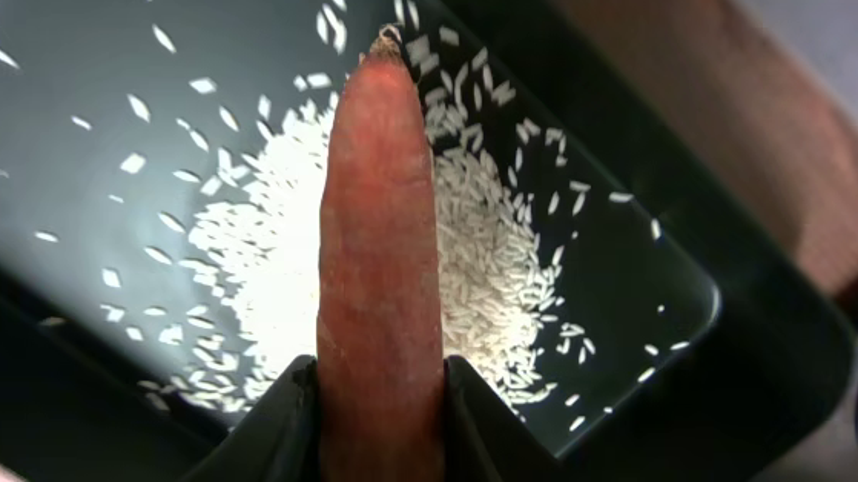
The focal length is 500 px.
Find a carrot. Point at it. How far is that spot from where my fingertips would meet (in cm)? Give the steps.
Where the fingertips would meet: at (368, 383), depth: about 9.5 cm
Carrot: at (381, 369), depth: about 7.8 cm
Ahead = object depth - fingertip depth = 7.8 - 9.5 = -1.7 cm
Right of the fingertips: about 0.2 cm
Down from the fingertips: about -0.8 cm
Total distance = sqrt(ahead^2 + right^2 + down^2) = sqrt((-1.7)^2 + 0.2^2 + (-0.8)^2) = 1.9 cm
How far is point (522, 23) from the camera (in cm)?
14.7
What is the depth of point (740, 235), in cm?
16.3
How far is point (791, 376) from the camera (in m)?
0.15
